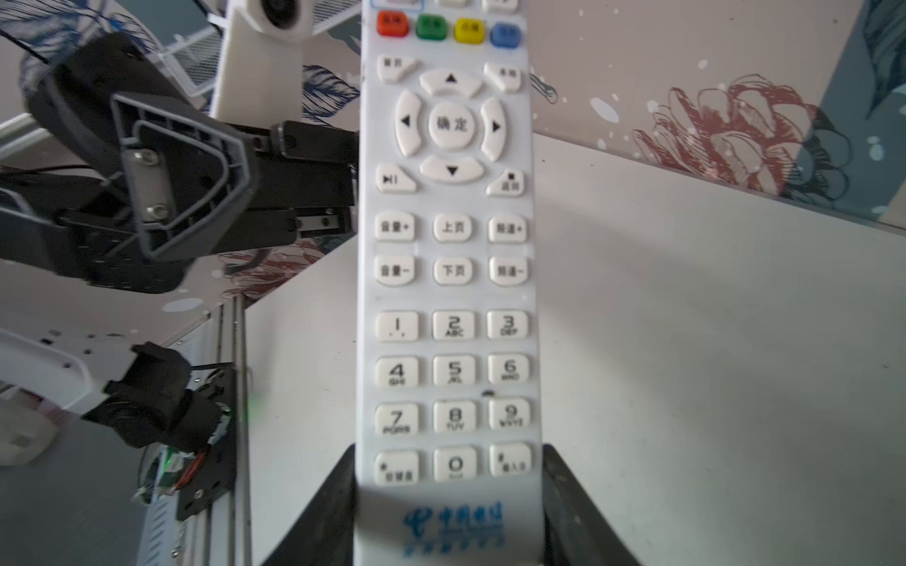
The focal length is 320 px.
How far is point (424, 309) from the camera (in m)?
0.081
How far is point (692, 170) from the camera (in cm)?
49.3
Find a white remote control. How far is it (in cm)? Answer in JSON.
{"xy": [448, 427], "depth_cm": 7.8}
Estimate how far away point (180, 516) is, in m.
0.374
